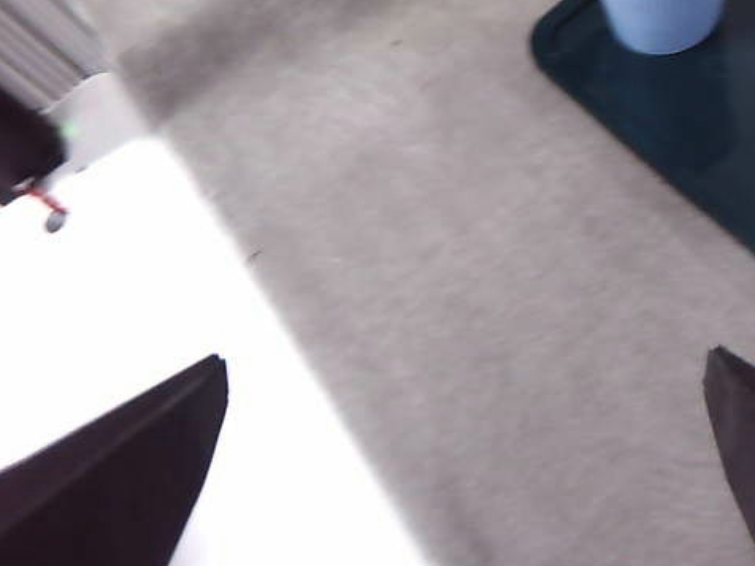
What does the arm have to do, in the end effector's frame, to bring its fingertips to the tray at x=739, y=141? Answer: In gripper coordinates, the offset from the fingertips to the tray at x=739, y=141 is 133 millimeters to the right, 27 millimeters down and 232 millimeters forward.
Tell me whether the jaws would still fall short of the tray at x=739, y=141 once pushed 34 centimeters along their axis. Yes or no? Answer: no
